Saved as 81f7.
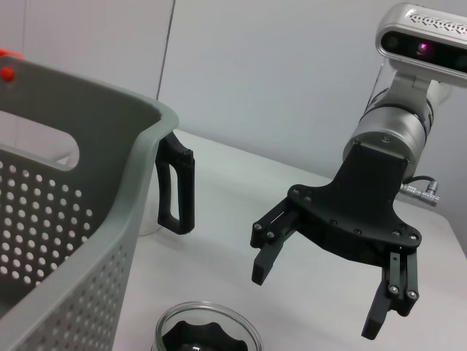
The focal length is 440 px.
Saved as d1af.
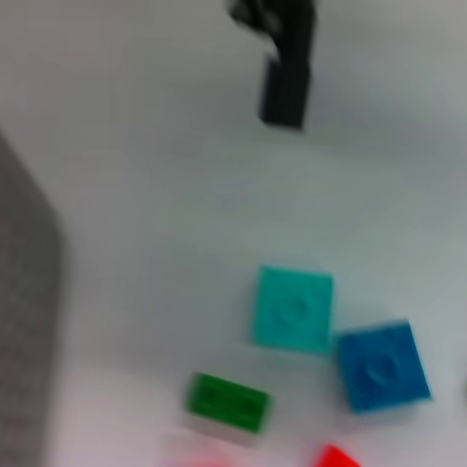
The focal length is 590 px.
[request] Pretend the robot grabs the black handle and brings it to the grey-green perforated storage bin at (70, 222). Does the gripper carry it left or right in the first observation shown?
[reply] Left
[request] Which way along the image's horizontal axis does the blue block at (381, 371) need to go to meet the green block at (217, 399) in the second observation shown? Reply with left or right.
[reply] Left
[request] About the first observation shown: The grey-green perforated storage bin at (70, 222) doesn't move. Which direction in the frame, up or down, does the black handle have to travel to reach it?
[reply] Down
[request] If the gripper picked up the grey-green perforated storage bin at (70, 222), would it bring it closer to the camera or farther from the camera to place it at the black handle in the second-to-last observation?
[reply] Farther
